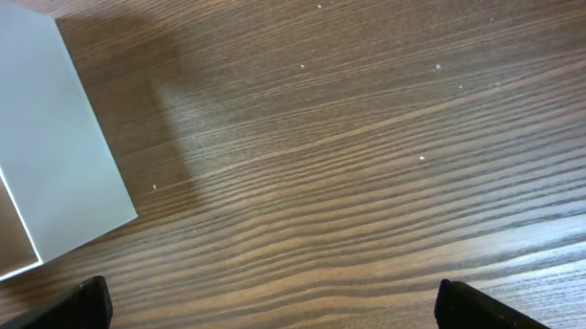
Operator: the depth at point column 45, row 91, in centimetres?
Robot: 24.3 centimetres
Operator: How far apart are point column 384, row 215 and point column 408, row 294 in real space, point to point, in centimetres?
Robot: 6.9 centimetres
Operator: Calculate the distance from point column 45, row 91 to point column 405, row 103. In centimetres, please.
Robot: 26.6 centimetres
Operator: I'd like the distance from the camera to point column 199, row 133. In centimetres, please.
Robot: 27.9 centimetres
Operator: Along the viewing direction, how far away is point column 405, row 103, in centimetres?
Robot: 25.8 centimetres
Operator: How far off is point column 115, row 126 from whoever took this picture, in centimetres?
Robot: 28.7 centimetres
